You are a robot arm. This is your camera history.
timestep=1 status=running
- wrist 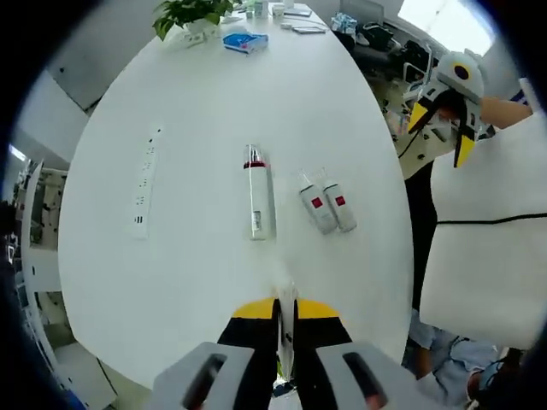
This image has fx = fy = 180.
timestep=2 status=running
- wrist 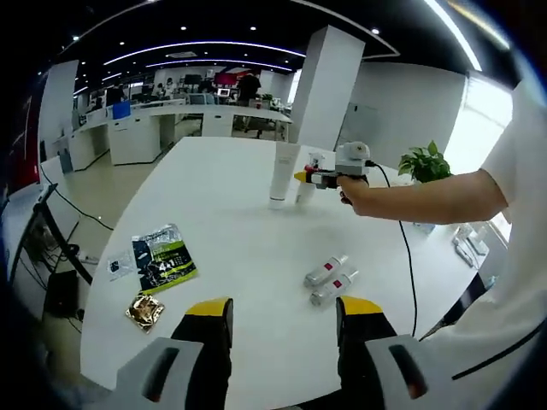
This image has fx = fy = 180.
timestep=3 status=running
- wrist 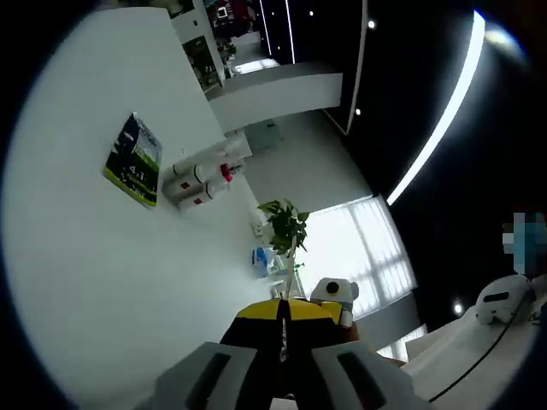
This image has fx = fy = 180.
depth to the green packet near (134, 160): 0.209 meters
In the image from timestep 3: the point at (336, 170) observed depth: 2.888 meters
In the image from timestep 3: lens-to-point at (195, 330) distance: 0.249 meters
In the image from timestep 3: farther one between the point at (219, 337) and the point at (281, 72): the point at (281, 72)
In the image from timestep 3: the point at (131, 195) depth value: 0.199 meters
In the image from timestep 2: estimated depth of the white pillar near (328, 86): 2.098 meters
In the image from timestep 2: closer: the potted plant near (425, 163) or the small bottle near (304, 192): the small bottle
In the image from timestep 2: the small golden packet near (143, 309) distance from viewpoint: 0.202 meters
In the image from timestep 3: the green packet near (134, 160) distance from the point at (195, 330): 0.307 meters
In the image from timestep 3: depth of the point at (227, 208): 0.720 meters
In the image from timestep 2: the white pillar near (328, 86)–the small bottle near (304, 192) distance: 2.553 meters
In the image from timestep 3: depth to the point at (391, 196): 2.207 meters
